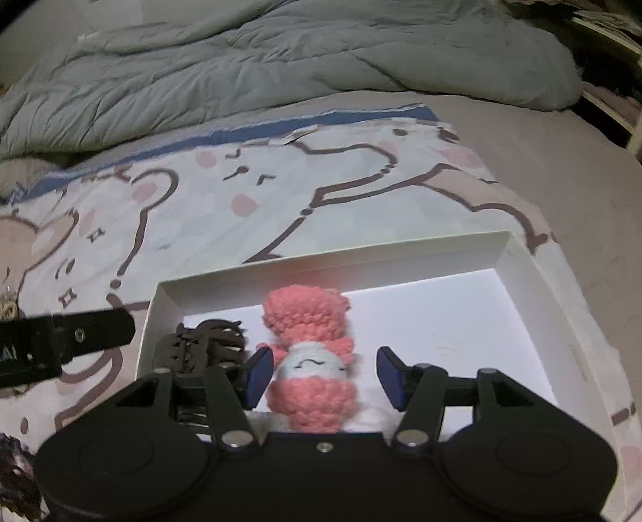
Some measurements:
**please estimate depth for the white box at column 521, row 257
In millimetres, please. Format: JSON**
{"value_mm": 227}

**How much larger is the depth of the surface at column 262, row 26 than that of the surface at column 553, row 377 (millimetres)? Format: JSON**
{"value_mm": 406}

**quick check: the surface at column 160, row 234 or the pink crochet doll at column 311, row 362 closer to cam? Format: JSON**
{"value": "pink crochet doll at column 311, row 362"}

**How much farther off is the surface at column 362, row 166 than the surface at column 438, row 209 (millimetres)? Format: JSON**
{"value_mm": 59}

